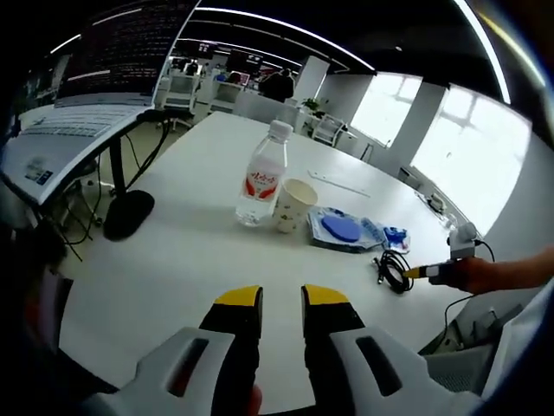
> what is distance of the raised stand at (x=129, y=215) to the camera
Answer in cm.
Maybe 19.4 cm.
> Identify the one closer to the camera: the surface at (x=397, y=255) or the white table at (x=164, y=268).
The white table at (x=164, y=268).
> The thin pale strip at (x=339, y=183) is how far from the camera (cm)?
Roughly 64.5 cm.
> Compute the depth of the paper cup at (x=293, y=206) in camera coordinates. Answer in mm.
Approximately 284 mm.
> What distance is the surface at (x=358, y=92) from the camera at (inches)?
It's roughly 150.4 in from the lens.
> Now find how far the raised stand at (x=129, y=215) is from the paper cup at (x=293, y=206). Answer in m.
It's about 0.255 m.
